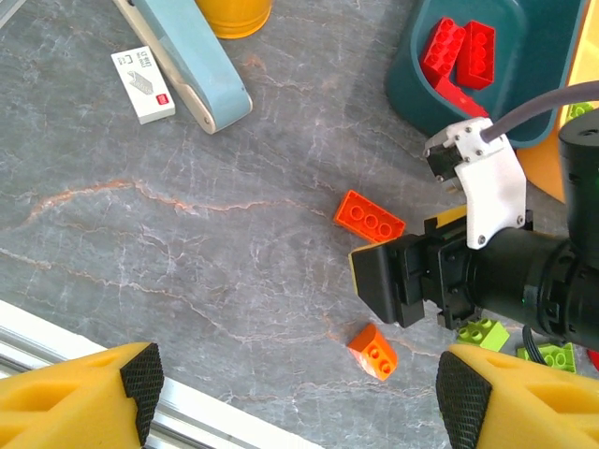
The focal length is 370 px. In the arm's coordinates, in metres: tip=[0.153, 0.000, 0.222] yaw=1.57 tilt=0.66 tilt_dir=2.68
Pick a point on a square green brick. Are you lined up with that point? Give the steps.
Square green brick: at (488, 334)
Going straight down, the gripper lands at: (216, 302)
Error right in the picture: about 0.241 m
Error up in the picture: about -0.035 m
Picture right, in the arm's axes = (cos(yaw), sin(yaw)) = (cos(1.57), sin(1.57)) = (0.001, 1.000)
Picture up, in the arm's axes = (-sin(yaw), cos(yaw)) = (-1.000, 0.001)
Move = error right * picture right + error up * picture up = 0.241 * (0.001, 1.000) + (-0.035) * (-1.000, 0.001) = (0.035, 0.241) m
Goal = tip + move = (0.153, 0.000) + (0.035, 0.241) = (0.188, 0.241) m
Length of the move = sqrt(0.035^2 + 0.241^2) = 0.244 m
Lined up (within 0.02 m)? 0.244 >= 0.02, so no
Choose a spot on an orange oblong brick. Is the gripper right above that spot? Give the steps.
Orange oblong brick: at (358, 214)
Going straight down, the gripper lands at: (216, 302)
Error right in the picture: about 0.125 m
Error up in the picture: about 0.075 m
Picture right, in the arm's axes = (cos(yaw), sin(yaw)) = (cos(1.57), sin(1.57)) = (0.001, 1.000)
Picture up, in the arm's axes = (-sin(yaw), cos(yaw)) = (-1.000, 0.001)
Move = error right * picture right + error up * picture up = 0.125 * (0.001, 1.000) + 0.075 * (-1.000, 0.001) = (-0.075, 0.125) m
Goal = tip + move = (0.153, 0.000) + (-0.075, 0.125) = (0.078, 0.125) m
Length of the move = sqrt((-0.075)^2 + 0.125^2) = 0.146 m
Lined up (within 0.02 m)? 0.146 >= 0.02, so no
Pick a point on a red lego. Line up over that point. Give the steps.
Red lego: at (477, 53)
Going straight down, the gripper lands at: (216, 302)
Error right in the picture: about 0.265 m
Error up in the picture: about 0.250 m
Picture right, in the arm's axes = (cos(yaw), sin(yaw)) = (cos(1.57), sin(1.57)) = (0.001, 1.000)
Picture up, in the arm's axes = (-sin(yaw), cos(yaw)) = (-1.000, 0.001)
Move = error right * picture right + error up * picture up = 0.265 * (0.001, 1.000) + 0.250 * (-1.000, 0.001) = (-0.250, 0.265) m
Goal = tip + move = (0.153, 0.000) + (-0.250, 0.265) = (-0.097, 0.265) m
Length of the move = sqrt((-0.250)^2 + 0.265^2) = 0.364 m
Lined up before moving (within 0.02 m)? 0.364 >= 0.02, so no
